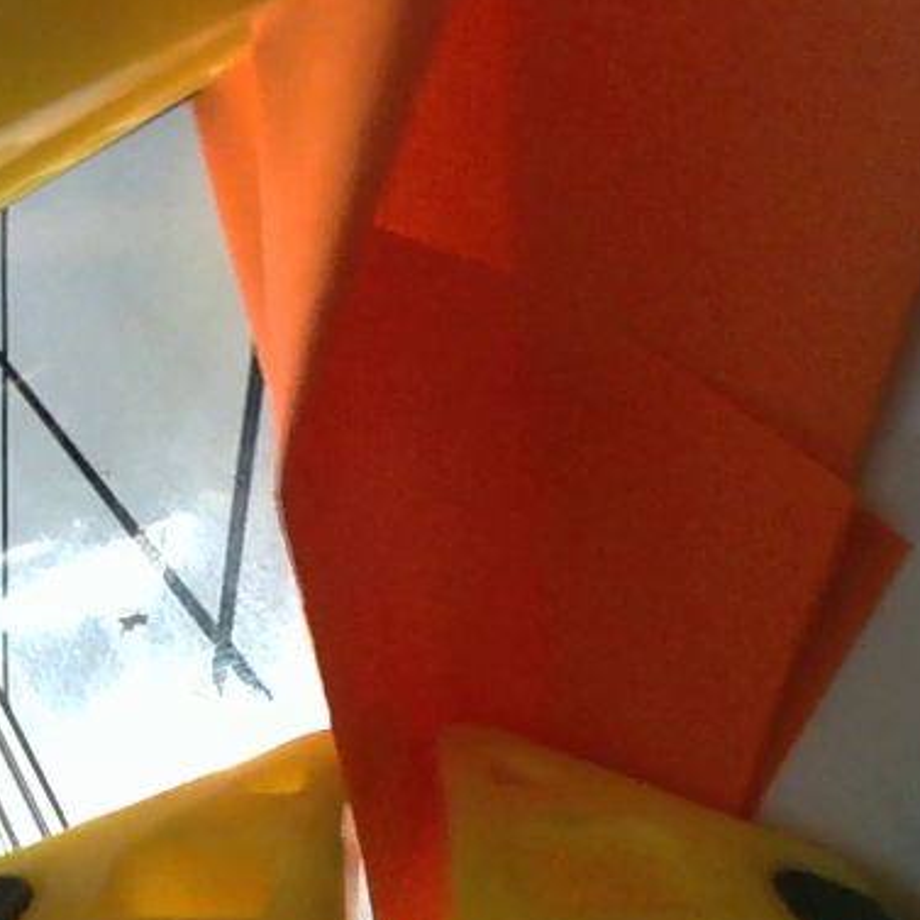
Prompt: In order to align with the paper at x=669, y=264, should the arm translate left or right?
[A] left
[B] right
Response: B

